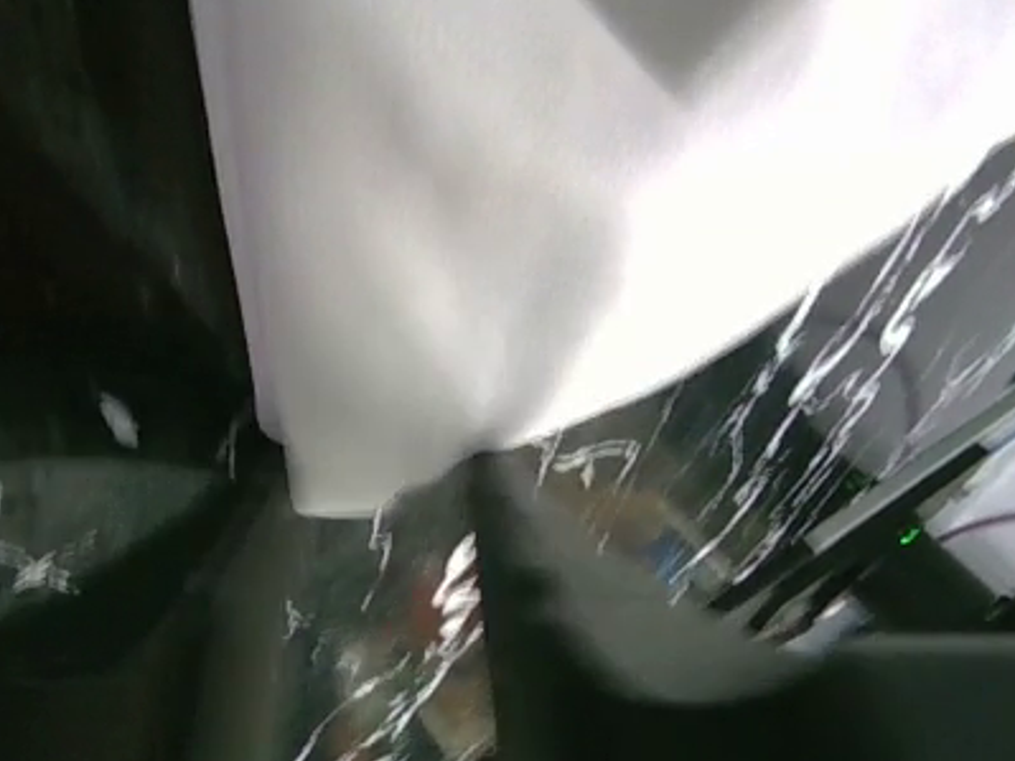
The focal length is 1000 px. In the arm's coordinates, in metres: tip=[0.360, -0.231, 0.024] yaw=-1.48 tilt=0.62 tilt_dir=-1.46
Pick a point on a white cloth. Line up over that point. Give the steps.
White cloth: pixel (609, 11)
Going straight down, the gripper lands at: (382, 453)
Error right in the image ≈ 0.023 m
Error up in the image ≈ 0.069 m
Image right, in the arm's axes = (cos(yaw), sin(yaw)) = (cos(-1.48), sin(-1.48)) = (0.091, -0.996)
Image up, in the arm's axes = (-sin(yaw), cos(yaw)) = (0.996, 0.091)
Move = error right × image right + error up × image up = 0.023 × (0.091, -0.996) + 0.069 × (0.996, 0.091) = (0.071, -0.017) m
Target = tip + move = (0.360, -0.231) + (0.071, -0.017) = (0.431, -0.248) m
Length of the move = √(0.071² + (-0.017)²) = 0.073 m
Lined up already (within 0.02 m)? 0.073 ≥ 0.02, so no
